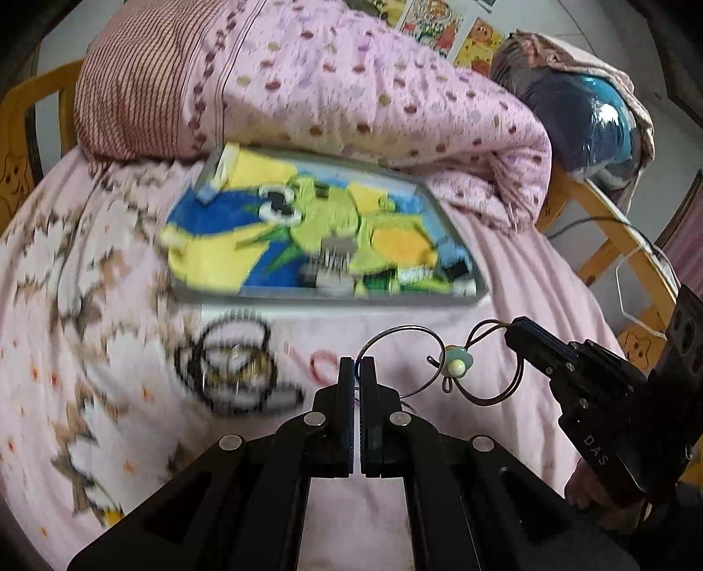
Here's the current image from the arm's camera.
<question>What distance is the spot at pixel (215, 350) from the camera at?</question>
<answer>about 19.1 centimeters</answer>
<question>What depth does the camera see the spot at pixel (465, 174) at?</question>
<answer>about 45.8 centimeters</answer>
<question>The spot at pixel (288, 396) to the spot at pixel (465, 174), how far?</question>
<answer>about 49.2 centimeters</answer>
<question>How far from the camera would you say the spot at pixel (288, 396) is?</question>
<answer>about 18.6 centimeters</answer>
<question>What is the depth value of the spot at pixel (317, 286)?</question>
<answer>about 22.4 centimeters</answer>
<question>From this vantage point, how far off is the spot at pixel (328, 454)?</question>
<answer>about 6.7 centimeters</answer>
